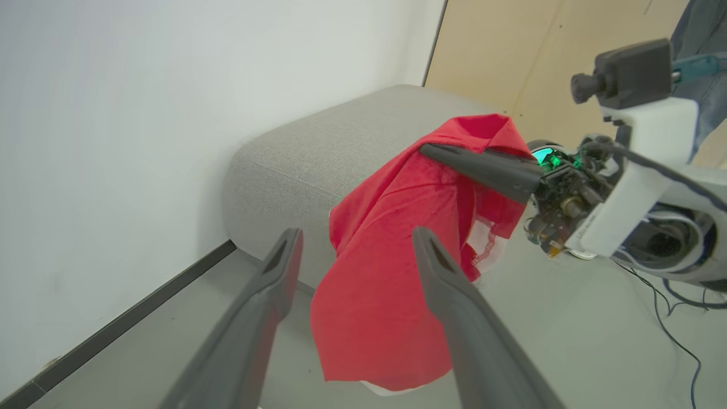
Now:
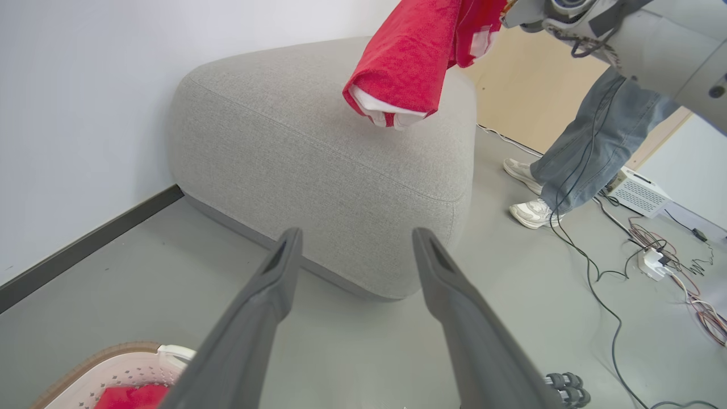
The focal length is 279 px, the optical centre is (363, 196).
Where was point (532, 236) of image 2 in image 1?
[588, 269]
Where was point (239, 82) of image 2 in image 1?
[279, 153]
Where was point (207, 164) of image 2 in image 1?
[255, 224]
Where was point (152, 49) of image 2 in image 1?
[210, 133]
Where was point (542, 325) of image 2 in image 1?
[604, 370]
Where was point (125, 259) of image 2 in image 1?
[189, 309]
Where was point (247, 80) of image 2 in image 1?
[286, 151]
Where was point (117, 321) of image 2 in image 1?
[182, 367]
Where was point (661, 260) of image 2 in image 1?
out of view
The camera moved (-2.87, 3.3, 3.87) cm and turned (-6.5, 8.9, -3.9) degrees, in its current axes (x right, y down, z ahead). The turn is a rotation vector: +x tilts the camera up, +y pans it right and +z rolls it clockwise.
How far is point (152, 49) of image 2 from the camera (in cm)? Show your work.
Match in image 1: (210, 133)
Lens distortion: too large to triangulate
Estimated depth ≈ 42.8 cm
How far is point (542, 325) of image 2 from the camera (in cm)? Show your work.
Match in image 1: (604, 370)
Lens distortion: too large to triangulate
Estimated depth ≈ 71.9 cm
